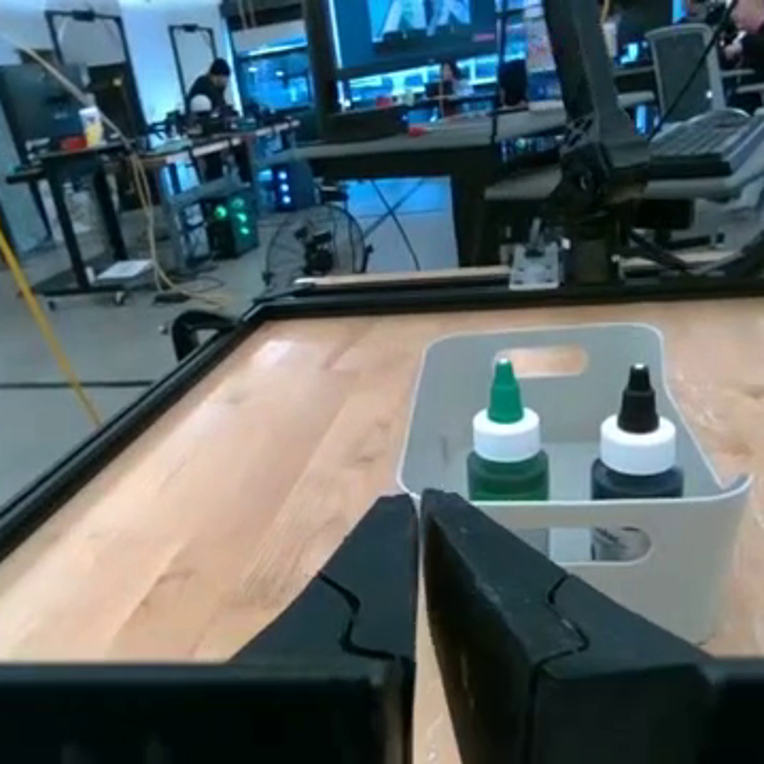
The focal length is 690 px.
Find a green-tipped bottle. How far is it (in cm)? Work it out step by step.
Position in the image: (508, 463)
Edge pixels: (474, 429), (540, 429)
Apparent size = 540 − 474 = 66 px
True size ≈ 2.7 cm
Depth = focal length × true size / apparent size = 690 × 2.7 / 66 = 28.2 cm
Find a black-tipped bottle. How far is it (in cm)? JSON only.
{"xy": [635, 474], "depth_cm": 26.3}
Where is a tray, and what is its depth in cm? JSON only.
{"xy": [665, 584], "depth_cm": 27.2}
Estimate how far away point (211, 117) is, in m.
4.91
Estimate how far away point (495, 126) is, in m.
1.17
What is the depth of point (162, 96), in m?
5.09
